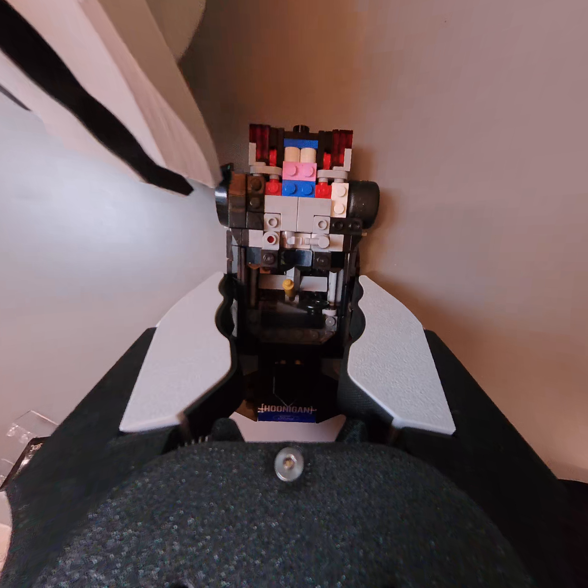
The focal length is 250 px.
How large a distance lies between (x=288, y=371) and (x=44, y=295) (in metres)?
0.15

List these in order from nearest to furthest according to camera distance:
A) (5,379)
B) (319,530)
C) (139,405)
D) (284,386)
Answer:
(319,530), (139,405), (284,386), (5,379)

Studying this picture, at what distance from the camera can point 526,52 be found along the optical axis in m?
0.13

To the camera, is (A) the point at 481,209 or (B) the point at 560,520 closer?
(A) the point at 481,209

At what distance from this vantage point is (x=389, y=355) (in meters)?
0.08

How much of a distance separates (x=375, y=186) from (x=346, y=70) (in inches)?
2.59

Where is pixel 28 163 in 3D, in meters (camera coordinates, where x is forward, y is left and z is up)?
(0.134, 0.144, 0.071)

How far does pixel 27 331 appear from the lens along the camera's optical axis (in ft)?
0.50

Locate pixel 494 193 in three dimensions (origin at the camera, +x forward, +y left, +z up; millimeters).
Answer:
(143, -116, 58)

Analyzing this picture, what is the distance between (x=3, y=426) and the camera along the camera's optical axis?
0.17m

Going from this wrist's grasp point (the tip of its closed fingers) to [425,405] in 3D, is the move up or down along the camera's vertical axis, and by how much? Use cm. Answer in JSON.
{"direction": "down", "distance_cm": 3.9}

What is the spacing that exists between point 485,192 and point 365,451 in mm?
161

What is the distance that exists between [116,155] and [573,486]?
0.34m

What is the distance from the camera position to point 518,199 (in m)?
0.14

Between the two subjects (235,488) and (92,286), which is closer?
(235,488)

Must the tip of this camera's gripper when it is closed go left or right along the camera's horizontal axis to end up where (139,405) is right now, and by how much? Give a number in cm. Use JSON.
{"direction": "left", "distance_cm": 3.8}

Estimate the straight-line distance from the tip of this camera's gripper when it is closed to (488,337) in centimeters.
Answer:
13.5

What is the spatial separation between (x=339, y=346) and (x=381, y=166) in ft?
0.34

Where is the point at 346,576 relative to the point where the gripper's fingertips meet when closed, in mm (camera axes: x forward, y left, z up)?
(-107, -9, -52)

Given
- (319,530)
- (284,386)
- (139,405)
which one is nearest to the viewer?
(319,530)

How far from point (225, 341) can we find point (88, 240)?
4.87 inches

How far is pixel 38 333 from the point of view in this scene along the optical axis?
0.15 metres

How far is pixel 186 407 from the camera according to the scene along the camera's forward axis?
62 millimetres

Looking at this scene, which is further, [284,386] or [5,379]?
[5,379]

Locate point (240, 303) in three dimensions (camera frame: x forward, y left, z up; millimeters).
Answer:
(128, 28, -5)

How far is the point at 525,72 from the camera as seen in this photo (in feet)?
0.43

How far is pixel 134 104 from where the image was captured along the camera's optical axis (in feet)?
0.23
